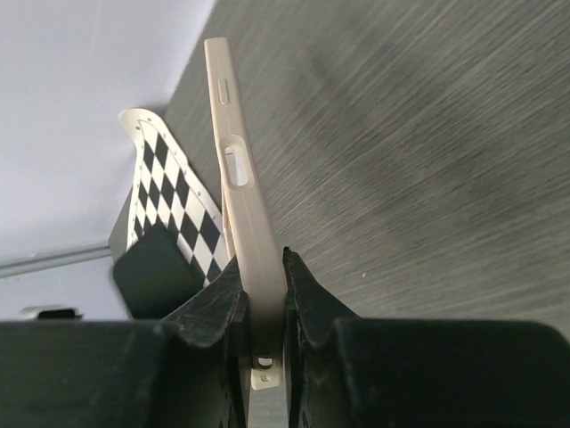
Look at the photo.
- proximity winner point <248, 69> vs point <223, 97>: Point <223, 97>
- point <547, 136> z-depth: 15.9cm
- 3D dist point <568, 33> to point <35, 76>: 43.2cm
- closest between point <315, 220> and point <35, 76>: Point <315, 220>
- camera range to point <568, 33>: 14.9cm
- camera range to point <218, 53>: 17.1cm
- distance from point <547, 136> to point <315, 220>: 15.2cm
